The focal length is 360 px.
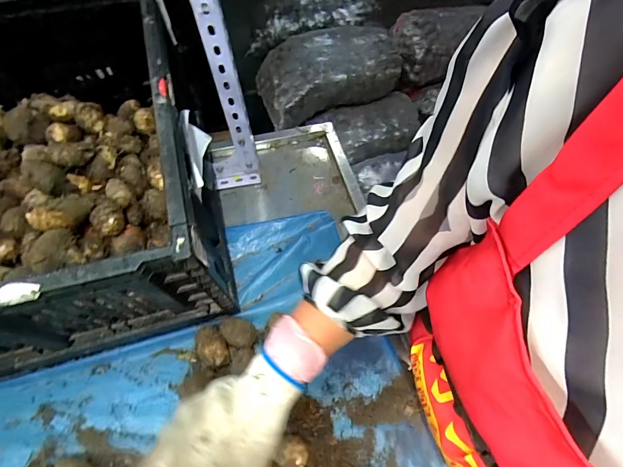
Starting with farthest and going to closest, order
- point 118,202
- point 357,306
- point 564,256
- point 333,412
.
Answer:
1. point 118,202
2. point 333,412
3. point 357,306
4. point 564,256

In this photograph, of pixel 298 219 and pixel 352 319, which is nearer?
pixel 352 319

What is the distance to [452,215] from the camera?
241 mm

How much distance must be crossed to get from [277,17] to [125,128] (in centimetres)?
124.1

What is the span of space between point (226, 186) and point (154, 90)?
0.843 ft

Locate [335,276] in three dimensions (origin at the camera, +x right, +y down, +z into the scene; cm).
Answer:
(2.4, 4.2, 35.2)

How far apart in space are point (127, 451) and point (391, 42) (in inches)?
55.58

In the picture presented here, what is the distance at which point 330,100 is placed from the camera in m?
1.374

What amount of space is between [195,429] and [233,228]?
309 mm

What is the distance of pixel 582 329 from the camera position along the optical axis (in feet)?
0.567

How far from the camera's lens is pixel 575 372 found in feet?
0.583

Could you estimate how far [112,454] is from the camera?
433mm

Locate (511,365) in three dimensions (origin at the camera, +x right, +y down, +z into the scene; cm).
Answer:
(10.9, 7.2, 18.9)

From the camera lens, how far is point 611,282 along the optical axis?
15.9 cm

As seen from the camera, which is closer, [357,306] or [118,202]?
[357,306]

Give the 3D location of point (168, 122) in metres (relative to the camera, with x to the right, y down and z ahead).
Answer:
(-0.141, -0.111, 0.378)

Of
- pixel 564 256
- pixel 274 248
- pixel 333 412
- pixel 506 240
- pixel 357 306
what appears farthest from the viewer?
pixel 274 248

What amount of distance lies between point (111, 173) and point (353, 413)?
453 mm

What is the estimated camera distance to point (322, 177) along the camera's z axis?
64.6cm

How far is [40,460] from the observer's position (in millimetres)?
429

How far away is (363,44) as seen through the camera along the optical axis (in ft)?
4.323

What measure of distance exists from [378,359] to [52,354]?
39.2 cm
